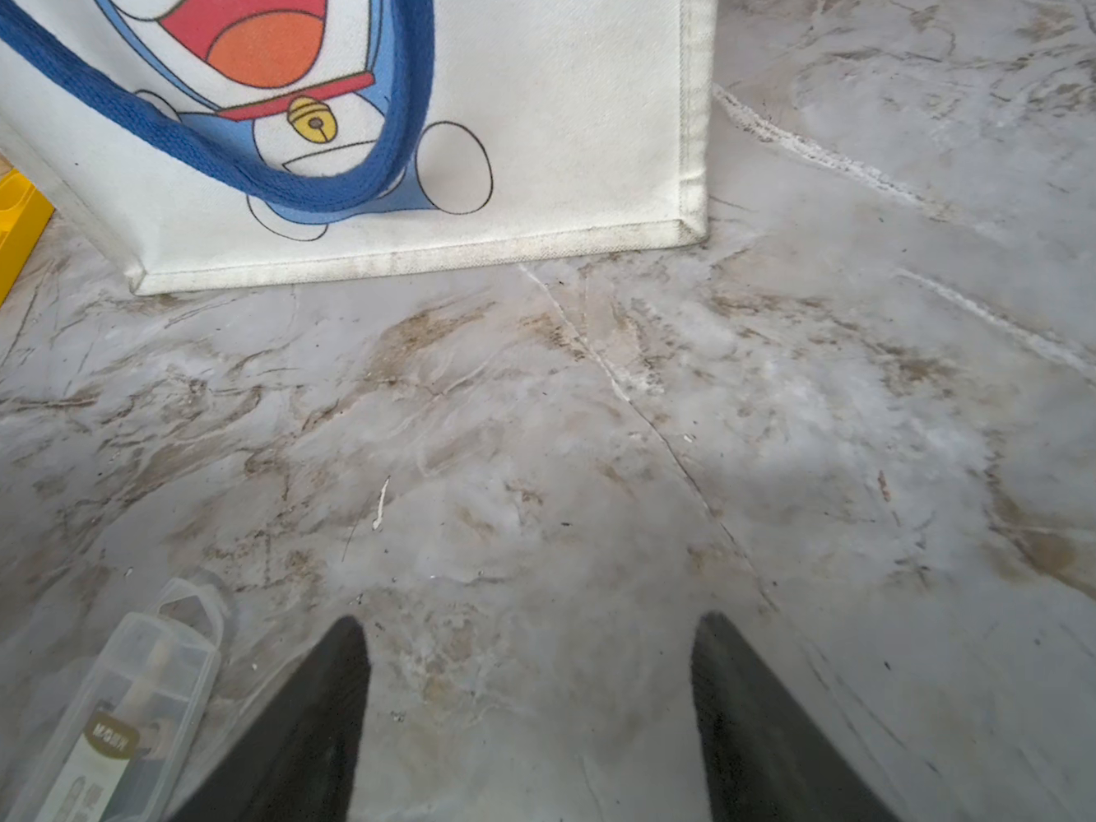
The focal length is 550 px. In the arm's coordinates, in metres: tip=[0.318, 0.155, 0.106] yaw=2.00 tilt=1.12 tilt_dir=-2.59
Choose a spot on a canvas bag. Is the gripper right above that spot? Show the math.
Canvas bag: pixel (314, 59)
Where the gripper would land: (602, 701)
Gap right in the image ≈ -0.078 m
Gap up in the image ≈ 0.175 m
Image right, in the arm's axes = (cos(yaw), sin(yaw)) = (cos(2.00), sin(2.00)) = (-0.416, 0.909)
Image up, in the arm's axes = (-sin(yaw), cos(yaw)) = (-0.909, -0.416)
Move = gap right · image right + gap up · image up = -0.078 · (-0.416, 0.909) + 0.175 · (-0.909, -0.416) = (-0.127, -0.144) m
New position = tip + move = (0.318, 0.155) + (-0.127, -0.144) = (0.191, 0.011) m
Distance to move = √((-0.127)² + (-0.144)²) = 0.192 m
Lined up (within 0.02 m)? 0.192 ≥ 0.02, so no
